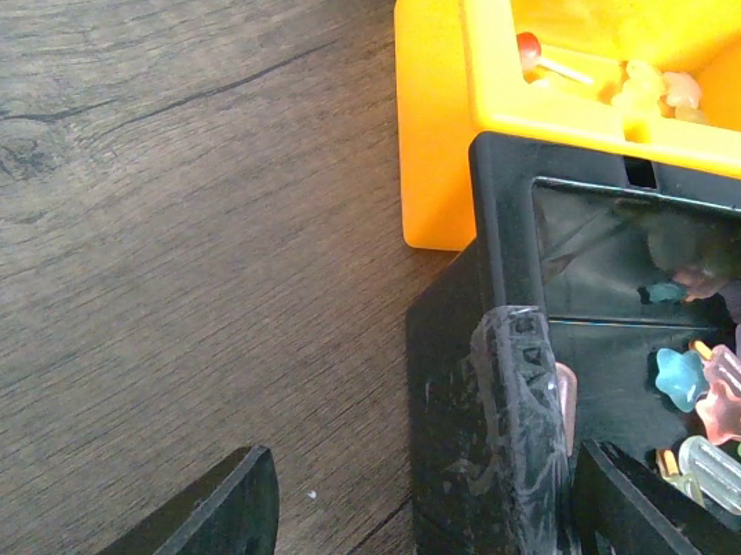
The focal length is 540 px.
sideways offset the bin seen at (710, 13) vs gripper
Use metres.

From here, 0.110 metres to the right.

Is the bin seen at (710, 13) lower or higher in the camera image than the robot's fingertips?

The bin seen at (710, 13) is higher in the camera image.

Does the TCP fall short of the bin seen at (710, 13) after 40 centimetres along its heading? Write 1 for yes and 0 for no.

0

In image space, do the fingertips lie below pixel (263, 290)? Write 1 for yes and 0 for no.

1.

